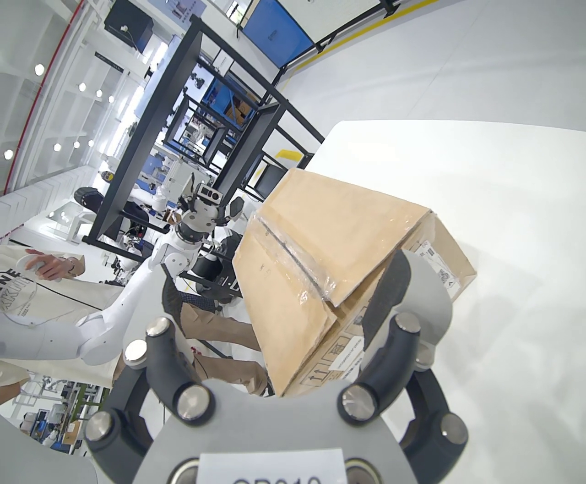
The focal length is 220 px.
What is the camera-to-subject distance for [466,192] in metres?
0.319

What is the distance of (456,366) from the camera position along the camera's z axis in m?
0.248

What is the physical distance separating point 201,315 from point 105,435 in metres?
0.960

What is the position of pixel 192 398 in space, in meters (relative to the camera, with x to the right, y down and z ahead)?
(-0.025, 0.041, 0.056)

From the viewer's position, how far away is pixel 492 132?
319mm

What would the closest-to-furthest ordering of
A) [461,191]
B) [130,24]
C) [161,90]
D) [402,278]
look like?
[402,278] → [461,191] → [161,90] → [130,24]

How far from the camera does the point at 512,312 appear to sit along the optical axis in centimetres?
22.8

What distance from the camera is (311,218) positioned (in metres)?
0.314

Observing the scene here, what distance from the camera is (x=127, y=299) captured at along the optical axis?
515 millimetres

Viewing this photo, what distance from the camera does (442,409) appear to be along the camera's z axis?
0.068 m

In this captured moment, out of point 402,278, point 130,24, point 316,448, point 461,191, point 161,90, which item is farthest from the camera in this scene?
point 130,24

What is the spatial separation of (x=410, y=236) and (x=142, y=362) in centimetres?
20.6

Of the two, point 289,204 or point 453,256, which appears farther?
point 289,204

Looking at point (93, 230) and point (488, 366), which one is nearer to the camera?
point (488, 366)

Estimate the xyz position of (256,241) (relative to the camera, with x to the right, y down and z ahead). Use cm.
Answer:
(-6.2, 0.2, 41.9)

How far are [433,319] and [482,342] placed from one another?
0.830 feet

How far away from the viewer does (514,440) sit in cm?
18.5

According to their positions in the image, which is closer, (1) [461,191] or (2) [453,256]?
(2) [453,256]

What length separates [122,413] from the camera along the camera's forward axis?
6.3cm

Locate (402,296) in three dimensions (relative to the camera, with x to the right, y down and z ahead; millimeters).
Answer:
(41, 20, 78)

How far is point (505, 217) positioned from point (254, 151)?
27.75 inches

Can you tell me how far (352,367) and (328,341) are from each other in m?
0.074
